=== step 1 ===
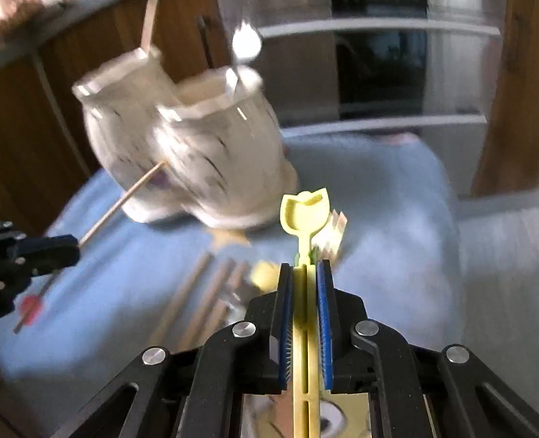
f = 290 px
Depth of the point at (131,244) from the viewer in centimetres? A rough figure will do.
Roughly 27 centimeters from the viewpoint.
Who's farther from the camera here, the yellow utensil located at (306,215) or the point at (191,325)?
The point at (191,325), it's more distant.
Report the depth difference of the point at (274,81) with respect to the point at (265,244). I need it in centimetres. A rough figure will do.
29 centimeters farther.
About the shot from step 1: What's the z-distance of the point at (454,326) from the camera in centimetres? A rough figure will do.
The point at (454,326) sits about 15 centimeters away.
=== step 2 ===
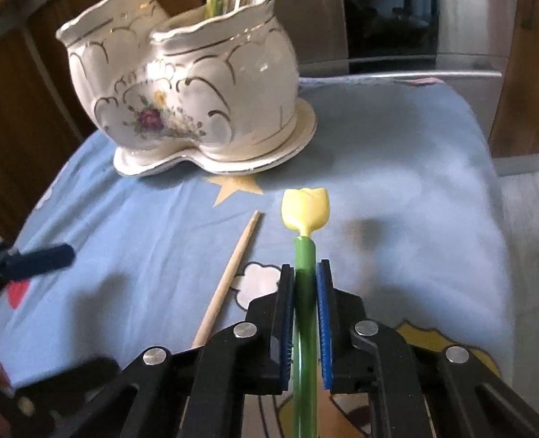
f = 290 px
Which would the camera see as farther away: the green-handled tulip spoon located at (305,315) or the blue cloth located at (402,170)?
The blue cloth sits farther back.
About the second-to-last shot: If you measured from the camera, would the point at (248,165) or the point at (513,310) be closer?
That would be the point at (248,165).
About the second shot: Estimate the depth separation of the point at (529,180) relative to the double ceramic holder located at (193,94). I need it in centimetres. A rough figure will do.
My estimate is 53 centimeters.
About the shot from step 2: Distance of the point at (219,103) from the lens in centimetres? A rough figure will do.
Somewhere near 15 centimeters.
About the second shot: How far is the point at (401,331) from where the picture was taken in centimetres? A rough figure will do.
12 centimeters, roughly.
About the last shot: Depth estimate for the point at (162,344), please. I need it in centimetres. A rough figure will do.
It's about 15 centimeters away.
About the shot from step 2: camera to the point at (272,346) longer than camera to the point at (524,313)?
no
